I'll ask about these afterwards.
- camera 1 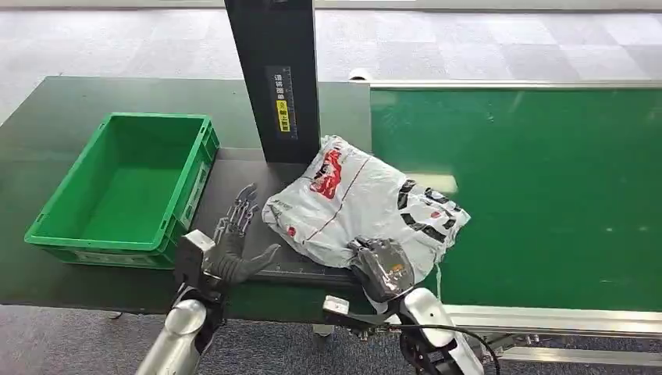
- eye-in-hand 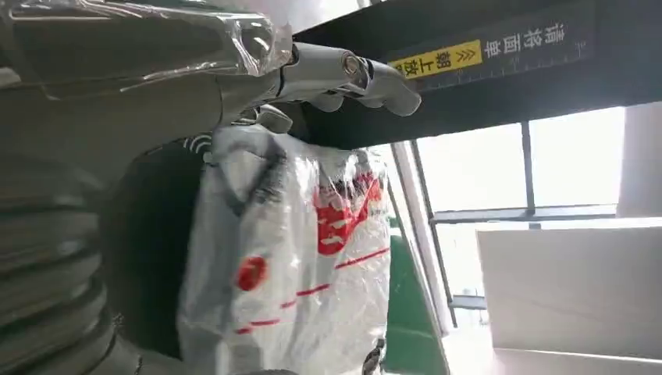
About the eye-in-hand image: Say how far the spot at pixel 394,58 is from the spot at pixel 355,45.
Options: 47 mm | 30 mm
47 mm
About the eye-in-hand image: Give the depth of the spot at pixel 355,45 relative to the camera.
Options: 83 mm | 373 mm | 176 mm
373 mm
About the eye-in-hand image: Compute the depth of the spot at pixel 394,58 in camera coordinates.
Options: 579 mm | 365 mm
365 mm
